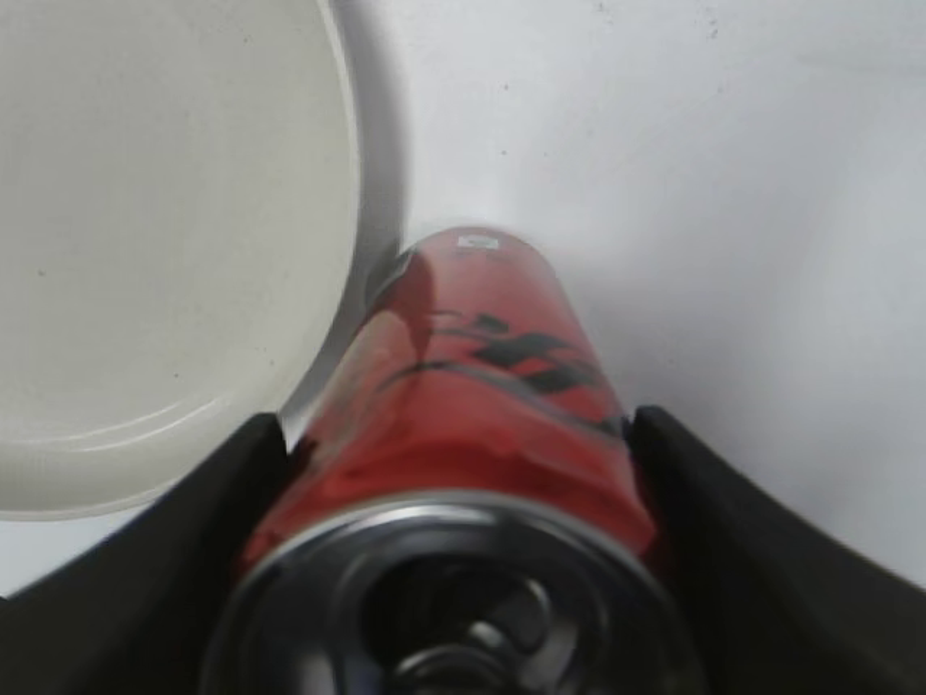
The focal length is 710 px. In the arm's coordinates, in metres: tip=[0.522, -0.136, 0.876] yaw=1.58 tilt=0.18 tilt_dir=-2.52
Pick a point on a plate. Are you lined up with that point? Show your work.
Plate: pixel (159, 219)
Spot straight below the gripper: (459, 470)
Gap right in the image ~ -0.093 m
Gap up in the image ~ 0.029 m
Image right, in the arm's axes = (cos(yaw), sin(yaw)) = (cos(1.58), sin(1.58)) = (-0.009, 1.000)
Image up, in the arm's axes = (-sin(yaw), cos(yaw)) = (-1.000, -0.009)
Move = gap right * image right + gap up * image up = -0.093 * (-0.009, 1.000) + 0.029 * (-1.000, -0.009) = (-0.028, -0.093) m
Target = tip + move = (0.522, -0.136) + (-0.028, -0.093) = (0.494, -0.229) m
Distance to move = sqrt((-0.028)**2 + (-0.093)**2) = 0.097 m
Lined up (within 0.02 m)? 0.097 >= 0.02, so no
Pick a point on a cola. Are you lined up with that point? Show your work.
Cola: pixel (478, 397)
Spot straight below the gripper: (459, 470)
Gap right in the image ~ 0.004 m
Gap up in the image ~ 0.024 m
Image right, in the arm's axes = (cos(yaw), sin(yaw)) = (cos(1.58), sin(1.58)) = (-0.009, 1.000)
Image up, in the arm's axes = (-sin(yaw), cos(yaw)) = (-1.000, -0.009)
Move = gap right * image right + gap up * image up = 0.004 * (-0.009, 1.000) + 0.024 * (-1.000, -0.009) = (-0.024, 0.004) m
Target = tip + move = (0.522, -0.136) + (-0.024, 0.004) = (0.498, -0.132) m
Distance to move = sqrt((-0.024)**2 + 0.004**2) = 0.024 m
Lined up (within 0.02 m)? 0.024 >= 0.02, so no
